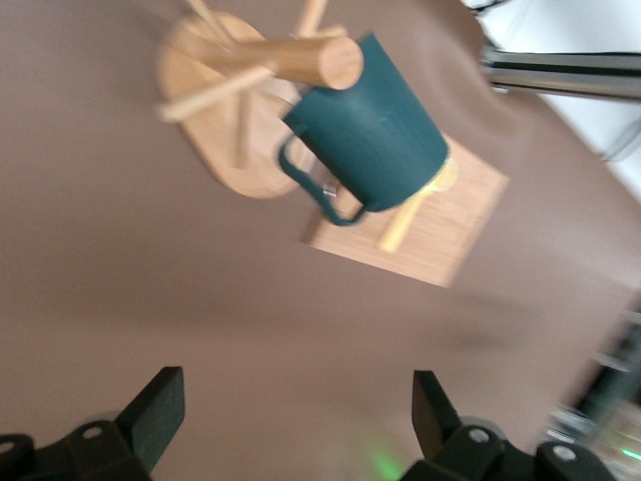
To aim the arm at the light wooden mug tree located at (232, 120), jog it 4 inches left and 7 inches up.
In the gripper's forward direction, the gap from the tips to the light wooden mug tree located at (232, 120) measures 12 inches.
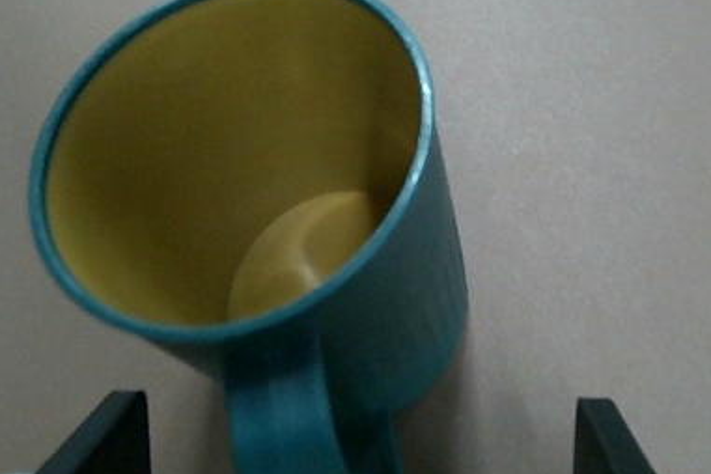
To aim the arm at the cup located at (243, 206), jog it 1 inch left and 2 inches up.
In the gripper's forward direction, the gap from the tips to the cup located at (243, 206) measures 2 inches.
